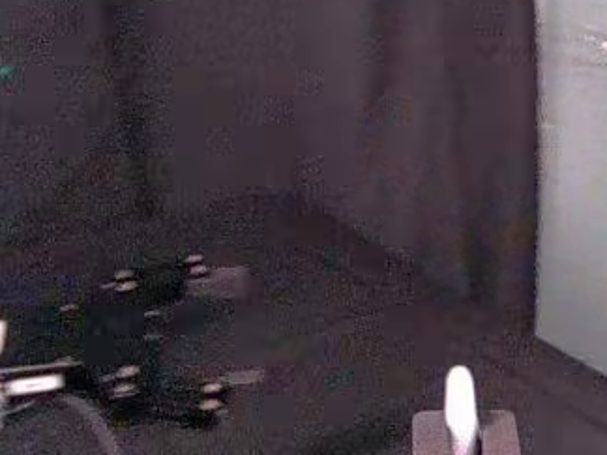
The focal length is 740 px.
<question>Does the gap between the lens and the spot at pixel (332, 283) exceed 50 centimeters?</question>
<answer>Yes.</answer>
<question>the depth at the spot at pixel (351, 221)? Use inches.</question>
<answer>Approximately 38 inches.</answer>
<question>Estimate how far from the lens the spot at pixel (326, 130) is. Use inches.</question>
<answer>Approximately 36 inches.</answer>
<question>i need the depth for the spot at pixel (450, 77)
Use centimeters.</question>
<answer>Approximately 89 centimeters.</answer>
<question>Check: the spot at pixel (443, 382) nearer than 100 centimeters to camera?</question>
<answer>Yes.</answer>
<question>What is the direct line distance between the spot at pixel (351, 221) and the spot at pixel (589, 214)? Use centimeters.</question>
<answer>Approximately 30 centimeters.</answer>
